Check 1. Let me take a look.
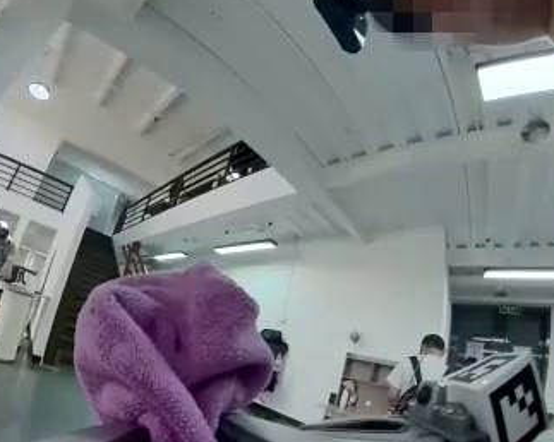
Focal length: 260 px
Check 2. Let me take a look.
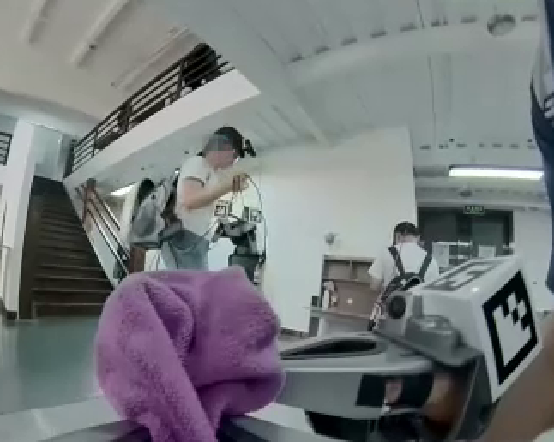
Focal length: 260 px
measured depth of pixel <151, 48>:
5.45 m
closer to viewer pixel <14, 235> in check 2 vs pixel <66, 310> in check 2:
pixel <14, 235> in check 2
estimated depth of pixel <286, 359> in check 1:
3.13 m
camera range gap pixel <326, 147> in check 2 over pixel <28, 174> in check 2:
1.69 m
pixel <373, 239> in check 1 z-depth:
3.41 m
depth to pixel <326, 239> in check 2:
3.13 m
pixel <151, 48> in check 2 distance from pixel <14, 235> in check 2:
5.73 m
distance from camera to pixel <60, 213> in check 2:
3.78 m
